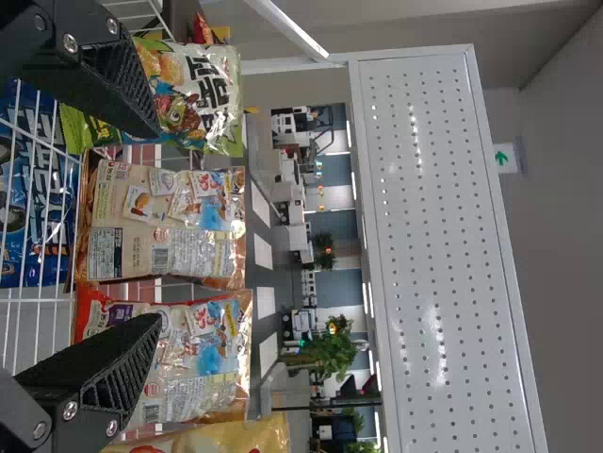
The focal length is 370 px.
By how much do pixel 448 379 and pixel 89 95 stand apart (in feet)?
1.61

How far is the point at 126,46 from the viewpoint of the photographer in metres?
0.12

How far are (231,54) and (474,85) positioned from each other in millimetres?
361

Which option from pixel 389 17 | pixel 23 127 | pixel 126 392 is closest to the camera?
pixel 126 392

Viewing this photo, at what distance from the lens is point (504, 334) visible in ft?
1.56

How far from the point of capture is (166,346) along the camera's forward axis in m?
0.41

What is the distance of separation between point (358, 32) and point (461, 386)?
6.402 feet

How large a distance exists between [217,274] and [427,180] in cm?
31.2

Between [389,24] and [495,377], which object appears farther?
[389,24]

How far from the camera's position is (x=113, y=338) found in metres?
0.14

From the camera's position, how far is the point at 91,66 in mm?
109

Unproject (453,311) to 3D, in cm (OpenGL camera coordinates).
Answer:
(19.3, -11.4, -48.3)

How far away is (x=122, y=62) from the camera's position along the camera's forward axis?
0.12m

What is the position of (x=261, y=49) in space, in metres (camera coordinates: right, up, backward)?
(-0.244, 0.964, -2.035)

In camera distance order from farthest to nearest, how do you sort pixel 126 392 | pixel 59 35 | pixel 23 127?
pixel 23 127 > pixel 126 392 > pixel 59 35

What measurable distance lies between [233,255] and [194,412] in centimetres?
19.0

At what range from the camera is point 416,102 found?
0.54 m

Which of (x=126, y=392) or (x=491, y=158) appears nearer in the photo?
(x=126, y=392)

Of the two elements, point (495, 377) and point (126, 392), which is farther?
point (495, 377)

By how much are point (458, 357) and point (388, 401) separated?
0.11 m

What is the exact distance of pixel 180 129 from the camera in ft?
1.60

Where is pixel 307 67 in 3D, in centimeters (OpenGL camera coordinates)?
(0.3, 24.1, -56.8)

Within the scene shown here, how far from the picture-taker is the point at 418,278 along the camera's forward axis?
493 mm
